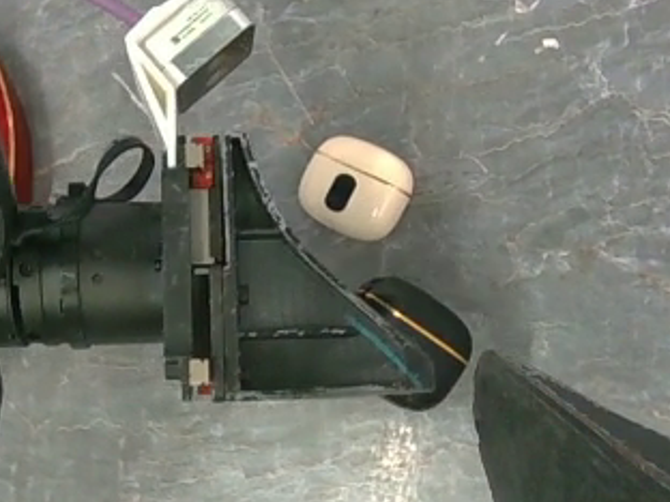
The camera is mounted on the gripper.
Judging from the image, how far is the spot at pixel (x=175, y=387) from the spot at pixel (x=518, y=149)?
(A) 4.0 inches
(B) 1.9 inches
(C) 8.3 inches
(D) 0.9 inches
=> C
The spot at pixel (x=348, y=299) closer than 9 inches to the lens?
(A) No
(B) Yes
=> A
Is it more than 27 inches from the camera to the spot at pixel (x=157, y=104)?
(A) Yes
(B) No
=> B
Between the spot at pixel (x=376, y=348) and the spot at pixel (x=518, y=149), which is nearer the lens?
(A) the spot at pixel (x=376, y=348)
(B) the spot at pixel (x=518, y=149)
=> A
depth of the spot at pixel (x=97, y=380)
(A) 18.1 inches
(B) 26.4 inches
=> A
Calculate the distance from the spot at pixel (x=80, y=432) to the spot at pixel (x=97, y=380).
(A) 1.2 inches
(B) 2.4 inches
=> A
